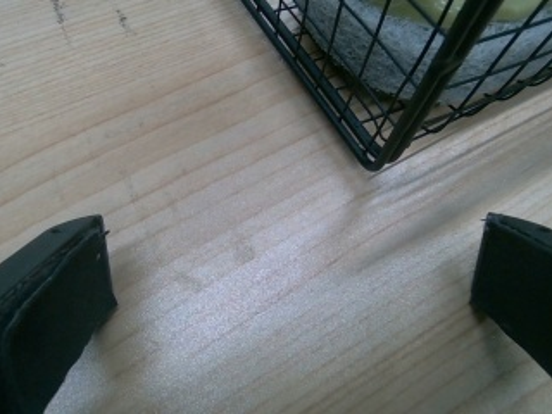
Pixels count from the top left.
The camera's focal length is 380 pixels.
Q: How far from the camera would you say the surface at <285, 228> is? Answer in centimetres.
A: The range from the camera to the surface at <285, 228> is 10.7 cm.
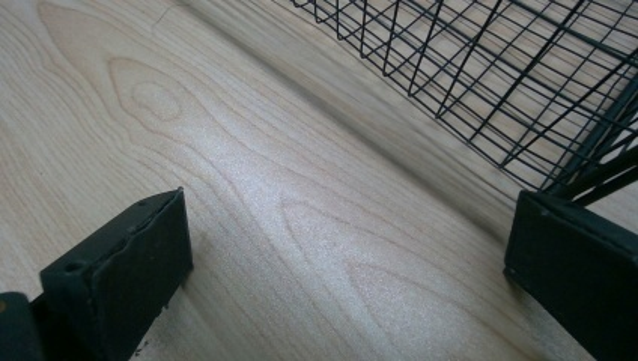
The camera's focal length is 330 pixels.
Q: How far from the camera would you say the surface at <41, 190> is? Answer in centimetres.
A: The range from the camera to the surface at <41, 190> is 10.7 cm.
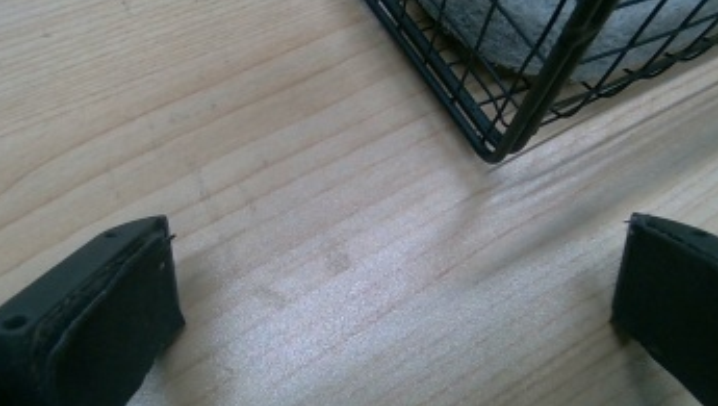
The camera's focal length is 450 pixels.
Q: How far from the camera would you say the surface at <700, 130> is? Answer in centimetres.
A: The range from the camera to the surface at <700, 130> is 11.9 cm.
